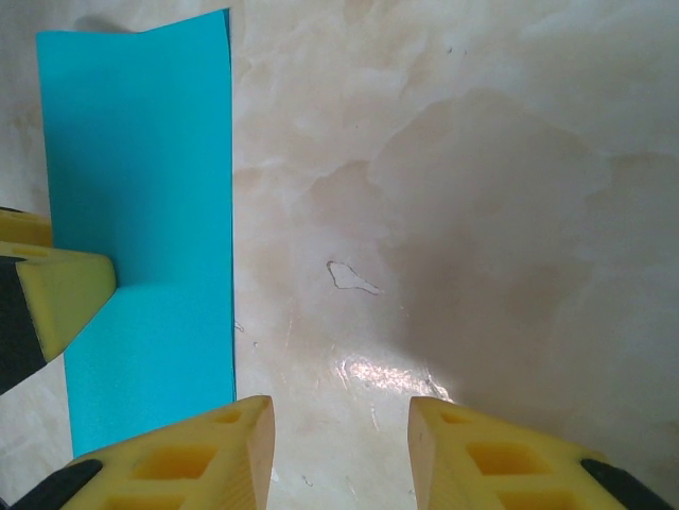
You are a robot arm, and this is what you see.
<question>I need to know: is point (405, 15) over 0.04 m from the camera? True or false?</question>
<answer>True.</answer>
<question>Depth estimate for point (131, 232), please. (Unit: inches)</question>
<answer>I'd say 6.3 in.</answer>
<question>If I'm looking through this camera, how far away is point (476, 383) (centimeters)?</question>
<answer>It's roughly 9.7 cm from the lens.</answer>
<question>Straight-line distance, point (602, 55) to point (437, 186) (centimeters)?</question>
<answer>Straight line: 3.8 cm.</answer>
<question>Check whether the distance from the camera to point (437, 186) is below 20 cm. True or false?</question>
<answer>True.</answer>
